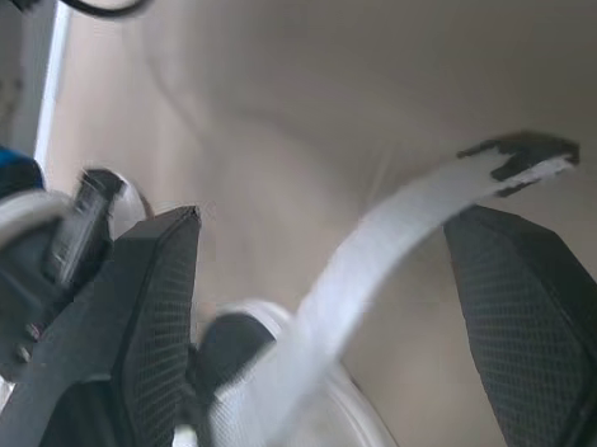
Q1. If I'm looking through this camera, how far away is point <10, 177> in cm? Number only.
A1. 20.7

Q2. How far back from the lens is point <18, 172> in cm? Number only.
A2. 21.1

Q3. Is point <568, 424> nearer than 8.3 cm to the camera or not? Reply YES or NO.
A3. YES.

Q4. How much larger is the depth of point <145, 78> than that of point <194, 172> in cm? Number only.
A4. 7.3

Q5. From the camera, how far is point <130, 179> in cm? Number only.
A5. 36.3

Q6. Judge whether point <19, 266> lies more than 40 cm away from the camera. Reply YES or NO.
A6. NO.

